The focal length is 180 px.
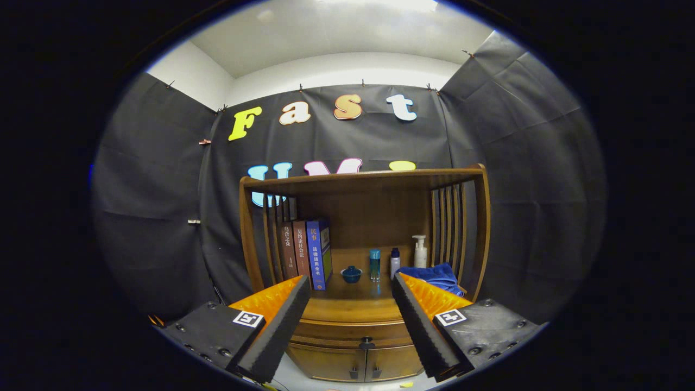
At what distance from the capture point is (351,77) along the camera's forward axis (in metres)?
1.203

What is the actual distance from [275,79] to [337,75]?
2.121ft

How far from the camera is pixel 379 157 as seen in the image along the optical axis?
1.037m

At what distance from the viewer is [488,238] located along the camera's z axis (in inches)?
11.55

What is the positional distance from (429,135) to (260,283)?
128.4cm

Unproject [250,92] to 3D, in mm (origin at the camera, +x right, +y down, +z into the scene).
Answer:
(-998, -1240, 1189)

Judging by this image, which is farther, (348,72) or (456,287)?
(348,72)

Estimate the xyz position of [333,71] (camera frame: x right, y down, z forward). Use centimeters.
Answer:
(-17.7, -143.0, 122.6)

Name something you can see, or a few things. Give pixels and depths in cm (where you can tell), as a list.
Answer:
- drawer (353,330): 30.4 cm
- white pump bottle (419,250): 56.2 cm
- folded blue cloth (434,274): 43.1 cm
- small blue lidded bowl (351,274): 55.2 cm
- worktop (353,303): 41.9 cm
- clear teal bottle (376,264)

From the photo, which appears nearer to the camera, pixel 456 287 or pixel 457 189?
pixel 456 287

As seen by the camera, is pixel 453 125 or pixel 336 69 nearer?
pixel 453 125

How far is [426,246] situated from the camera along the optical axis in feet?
2.092

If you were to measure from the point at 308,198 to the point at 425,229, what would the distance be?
19.26 inches

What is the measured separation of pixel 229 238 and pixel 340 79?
1.705 meters

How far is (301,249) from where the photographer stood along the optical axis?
0.510 meters

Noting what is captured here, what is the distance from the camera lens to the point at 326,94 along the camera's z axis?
1120mm

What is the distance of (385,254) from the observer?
2.162 ft

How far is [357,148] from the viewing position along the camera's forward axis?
1.047 meters
